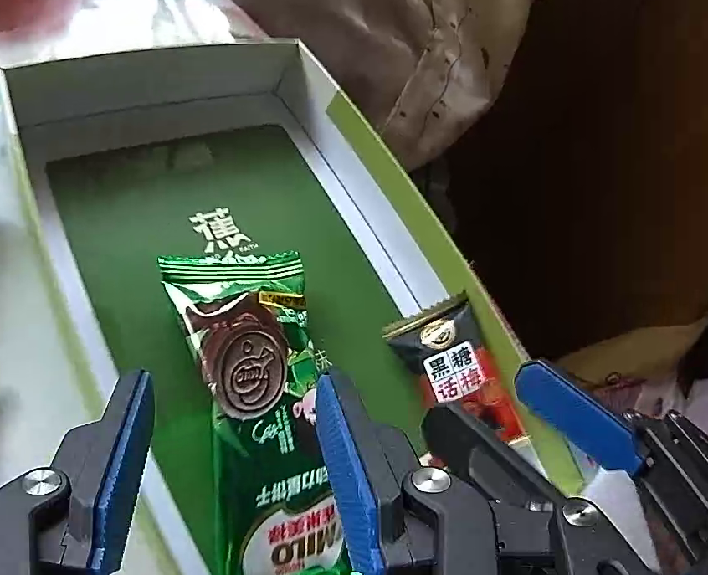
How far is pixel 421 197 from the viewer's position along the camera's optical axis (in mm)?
214

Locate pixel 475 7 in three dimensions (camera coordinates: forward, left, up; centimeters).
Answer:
(50.1, -15.0, 29.9)

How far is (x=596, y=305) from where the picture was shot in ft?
2.831

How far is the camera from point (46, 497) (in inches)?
2.56

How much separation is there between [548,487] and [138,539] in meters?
0.120

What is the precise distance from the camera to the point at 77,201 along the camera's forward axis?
0.175m

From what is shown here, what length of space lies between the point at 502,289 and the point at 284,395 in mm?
847

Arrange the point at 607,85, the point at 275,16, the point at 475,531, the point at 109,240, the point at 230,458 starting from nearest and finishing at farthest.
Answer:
1. the point at 475,531
2. the point at 230,458
3. the point at 109,240
4. the point at 275,16
5. the point at 607,85

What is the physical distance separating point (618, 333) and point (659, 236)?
0.197 metres

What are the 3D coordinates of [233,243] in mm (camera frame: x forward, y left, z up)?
(200, 48, 17)

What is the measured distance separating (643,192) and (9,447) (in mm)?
858

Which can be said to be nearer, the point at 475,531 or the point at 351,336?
the point at 475,531

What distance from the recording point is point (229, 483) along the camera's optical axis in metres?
0.141

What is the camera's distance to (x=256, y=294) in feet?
0.589

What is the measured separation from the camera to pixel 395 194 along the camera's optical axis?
0.223 meters

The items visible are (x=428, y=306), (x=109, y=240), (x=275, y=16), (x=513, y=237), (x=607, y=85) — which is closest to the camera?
(x=109, y=240)

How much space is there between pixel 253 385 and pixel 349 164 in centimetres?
12.3

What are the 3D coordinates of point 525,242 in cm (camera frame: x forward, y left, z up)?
(90.4, -31.6, 7.6)

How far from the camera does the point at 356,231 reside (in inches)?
9.25

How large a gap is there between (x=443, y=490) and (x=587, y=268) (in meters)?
0.869

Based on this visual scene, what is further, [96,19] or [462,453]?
[96,19]

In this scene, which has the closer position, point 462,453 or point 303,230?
point 462,453

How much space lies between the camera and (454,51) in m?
0.539
